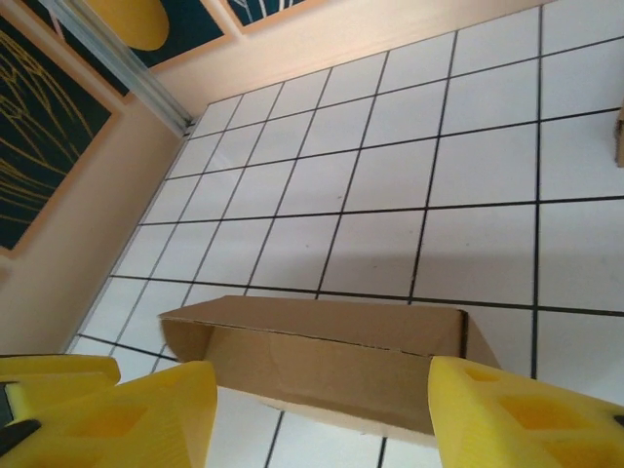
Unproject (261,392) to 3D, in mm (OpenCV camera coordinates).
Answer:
(-27, 82, 204)

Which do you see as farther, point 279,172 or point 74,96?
point 74,96

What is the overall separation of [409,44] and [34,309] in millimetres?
718

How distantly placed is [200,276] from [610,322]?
1.428 ft

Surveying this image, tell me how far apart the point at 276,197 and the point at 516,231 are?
301 mm

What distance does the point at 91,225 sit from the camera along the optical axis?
2.278 ft

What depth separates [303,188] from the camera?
0.507m

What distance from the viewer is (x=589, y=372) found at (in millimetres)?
257

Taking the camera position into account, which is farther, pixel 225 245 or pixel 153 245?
pixel 153 245

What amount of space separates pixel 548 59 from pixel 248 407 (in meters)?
0.484

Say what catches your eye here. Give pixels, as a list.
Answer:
- paper box (322,356)

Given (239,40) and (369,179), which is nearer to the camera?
(369,179)

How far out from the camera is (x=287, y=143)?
22.85 inches

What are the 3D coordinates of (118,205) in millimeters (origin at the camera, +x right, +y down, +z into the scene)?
(-372, -63, 737)

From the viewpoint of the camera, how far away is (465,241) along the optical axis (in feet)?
1.160

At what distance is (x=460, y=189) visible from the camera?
0.386 metres

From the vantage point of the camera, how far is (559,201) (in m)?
0.330

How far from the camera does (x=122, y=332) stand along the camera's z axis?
53.4 cm
